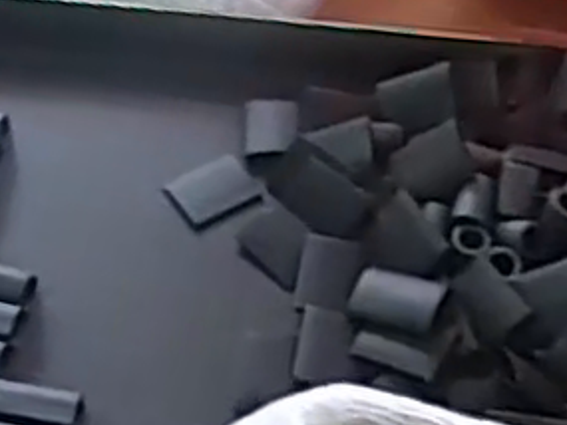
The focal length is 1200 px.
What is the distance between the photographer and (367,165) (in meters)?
0.481

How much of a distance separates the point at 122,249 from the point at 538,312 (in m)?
0.158

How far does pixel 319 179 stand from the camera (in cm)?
48.4

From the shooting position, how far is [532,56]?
0.512 m

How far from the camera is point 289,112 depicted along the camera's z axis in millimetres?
521

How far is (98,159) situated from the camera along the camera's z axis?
1.648 feet

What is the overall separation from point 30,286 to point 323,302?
11.0cm

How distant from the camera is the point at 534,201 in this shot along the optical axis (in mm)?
459

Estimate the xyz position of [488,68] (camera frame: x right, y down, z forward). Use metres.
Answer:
(0.084, -0.060, 0.505)

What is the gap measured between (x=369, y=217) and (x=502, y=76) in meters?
0.090

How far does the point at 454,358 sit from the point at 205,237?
107 mm

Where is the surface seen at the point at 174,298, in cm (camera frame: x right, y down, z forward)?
(-4.2, 3.3, 46.2)

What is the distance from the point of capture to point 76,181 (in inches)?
19.44

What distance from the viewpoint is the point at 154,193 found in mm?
492

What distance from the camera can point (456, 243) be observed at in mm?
457

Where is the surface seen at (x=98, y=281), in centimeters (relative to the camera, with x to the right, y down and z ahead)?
(-7.2, 2.7, 46.6)

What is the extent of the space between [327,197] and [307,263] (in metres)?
0.030

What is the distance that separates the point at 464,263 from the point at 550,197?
0.133ft
